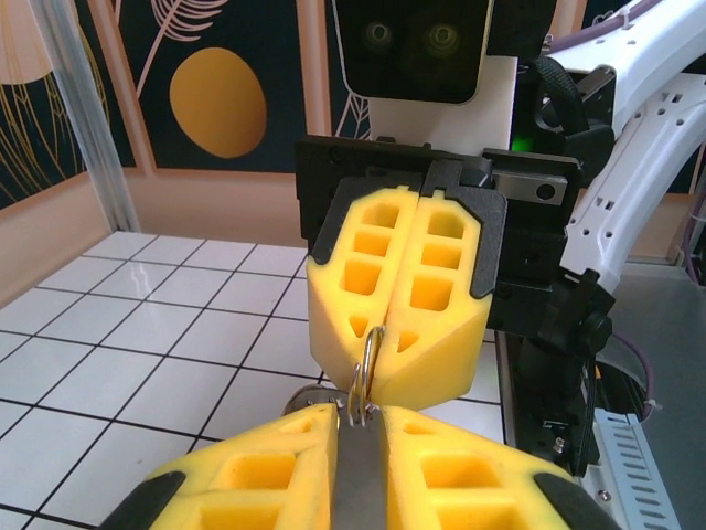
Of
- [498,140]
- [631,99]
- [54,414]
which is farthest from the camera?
[54,414]

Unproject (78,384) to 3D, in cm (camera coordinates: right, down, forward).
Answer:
(-31.5, 13.6, 50.1)

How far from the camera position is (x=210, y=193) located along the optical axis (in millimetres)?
828

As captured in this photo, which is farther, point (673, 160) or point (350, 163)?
point (673, 160)

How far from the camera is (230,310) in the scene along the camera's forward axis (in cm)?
61.5

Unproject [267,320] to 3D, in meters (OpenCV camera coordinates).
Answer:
(-0.113, 0.072, 0.593)

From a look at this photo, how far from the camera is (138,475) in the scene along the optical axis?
40.2cm

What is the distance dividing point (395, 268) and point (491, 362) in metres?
0.44

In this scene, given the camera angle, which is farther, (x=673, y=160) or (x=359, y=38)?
(x=673, y=160)

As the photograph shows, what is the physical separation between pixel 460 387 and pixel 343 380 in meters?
0.03

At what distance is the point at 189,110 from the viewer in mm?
755

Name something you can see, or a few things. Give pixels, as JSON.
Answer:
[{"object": "thin steel keyring", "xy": [365, 364]}, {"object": "flat grey key", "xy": [357, 487]}]

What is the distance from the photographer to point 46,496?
1.269 feet

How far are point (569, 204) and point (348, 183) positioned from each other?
0.08 meters

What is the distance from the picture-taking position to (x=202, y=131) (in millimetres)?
769

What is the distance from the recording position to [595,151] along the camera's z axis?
24.8 cm

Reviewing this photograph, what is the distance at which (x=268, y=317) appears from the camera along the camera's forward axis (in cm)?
60.0

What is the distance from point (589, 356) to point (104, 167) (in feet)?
2.81
